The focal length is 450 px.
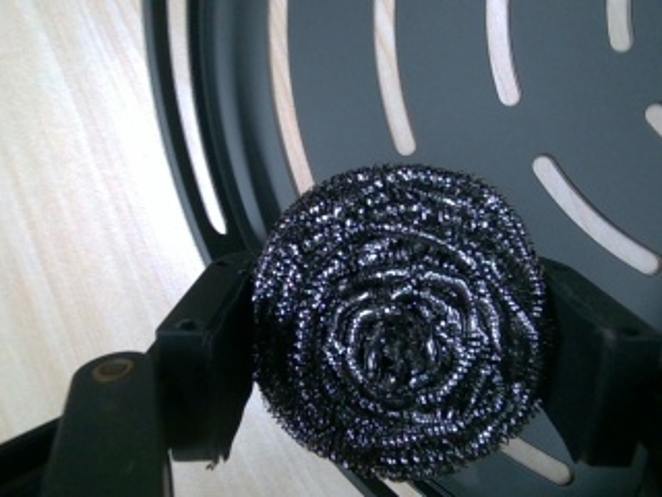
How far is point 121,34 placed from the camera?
0.18 meters

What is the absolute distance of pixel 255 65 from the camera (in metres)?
0.17

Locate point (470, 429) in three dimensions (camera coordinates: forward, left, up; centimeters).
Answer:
(7.8, -2.4, -3.2)

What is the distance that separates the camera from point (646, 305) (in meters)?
0.15

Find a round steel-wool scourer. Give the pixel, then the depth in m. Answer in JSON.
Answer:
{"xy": [400, 334], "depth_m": 0.076}

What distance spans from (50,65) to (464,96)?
0.545ft

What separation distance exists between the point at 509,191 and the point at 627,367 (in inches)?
4.10

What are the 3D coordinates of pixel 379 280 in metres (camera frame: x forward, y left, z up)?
(0.076, -0.008, -0.005)

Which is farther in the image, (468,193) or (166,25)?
(166,25)

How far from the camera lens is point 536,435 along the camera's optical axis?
16.2 cm

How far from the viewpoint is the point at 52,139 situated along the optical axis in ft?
0.61

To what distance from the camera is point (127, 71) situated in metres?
0.18

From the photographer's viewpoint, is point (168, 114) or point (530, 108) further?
point (168, 114)

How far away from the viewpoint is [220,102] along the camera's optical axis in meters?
0.17

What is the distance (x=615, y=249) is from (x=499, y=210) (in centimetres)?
10.5

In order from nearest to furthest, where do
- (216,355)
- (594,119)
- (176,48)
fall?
(216,355)
(594,119)
(176,48)

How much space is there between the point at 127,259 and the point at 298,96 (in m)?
0.10

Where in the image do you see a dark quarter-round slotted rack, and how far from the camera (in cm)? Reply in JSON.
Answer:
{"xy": [526, 94], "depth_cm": 15.8}

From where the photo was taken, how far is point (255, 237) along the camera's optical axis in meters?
0.17
